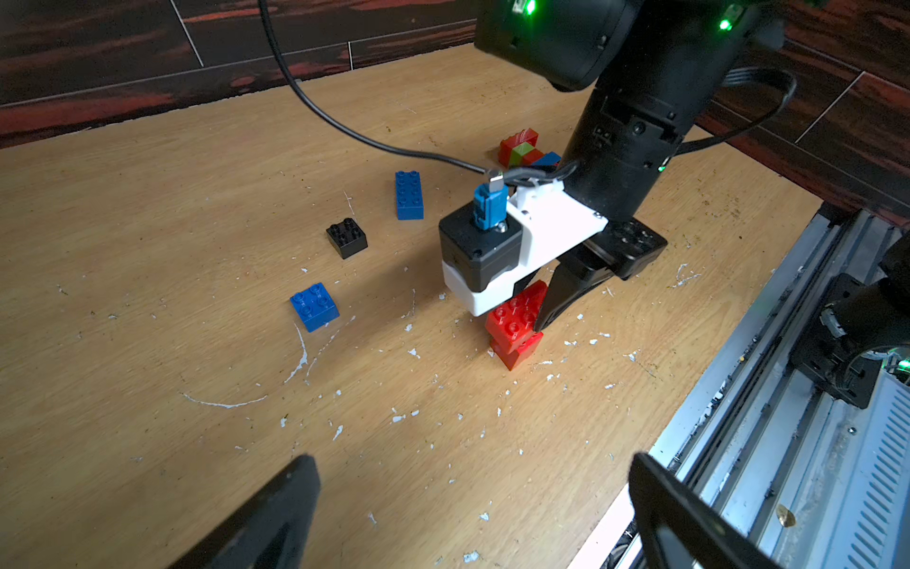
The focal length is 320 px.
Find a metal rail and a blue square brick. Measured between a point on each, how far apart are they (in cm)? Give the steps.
Metal rail: at (788, 394), depth ≈ 33.4 cm
Blue square brick: at (316, 306), depth ≈ 30.2 cm
Offset across the image ≈ 48.9 cm
Depth offset = 33.4 − 30.2 = 3.2 cm
Straight-line distance = √(offset across the image² + depth offset²) = √(48.9² + 3.2²) = 49.0 cm
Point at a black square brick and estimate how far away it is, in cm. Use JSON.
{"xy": [347, 237], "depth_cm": 34.6}
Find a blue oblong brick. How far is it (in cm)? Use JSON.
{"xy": [409, 195], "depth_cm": 39.6}
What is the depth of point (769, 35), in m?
0.14
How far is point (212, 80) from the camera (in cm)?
46.8
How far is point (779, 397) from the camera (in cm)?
33.3
